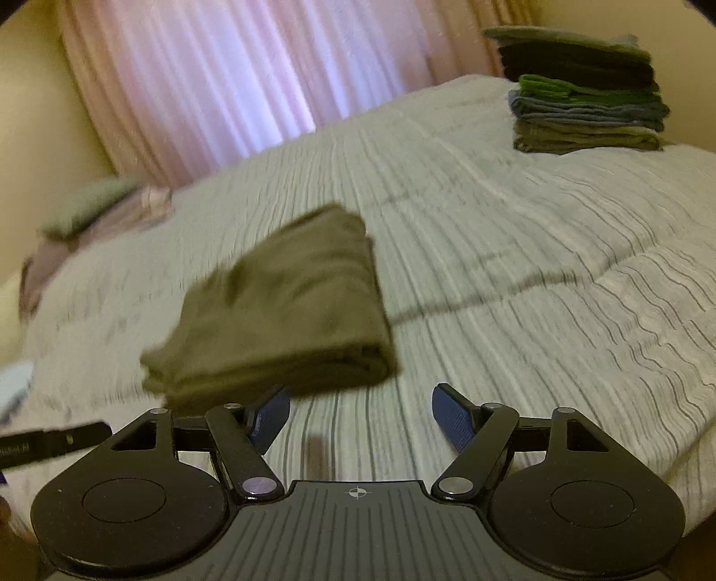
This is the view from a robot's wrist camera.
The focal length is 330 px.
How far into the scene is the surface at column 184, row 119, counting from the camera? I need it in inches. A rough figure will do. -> I'd say 62 inches.
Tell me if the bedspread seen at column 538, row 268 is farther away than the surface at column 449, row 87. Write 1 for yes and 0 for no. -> 0
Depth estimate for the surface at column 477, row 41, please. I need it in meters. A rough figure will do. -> Somewhere near 1.42 meters.
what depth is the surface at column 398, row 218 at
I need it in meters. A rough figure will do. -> Roughly 0.39 meters from the viewpoint.
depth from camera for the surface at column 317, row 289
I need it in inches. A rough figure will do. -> About 9 inches from the camera.
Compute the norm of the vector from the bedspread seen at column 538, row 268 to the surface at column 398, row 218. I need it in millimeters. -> Estimated: 197 millimeters.
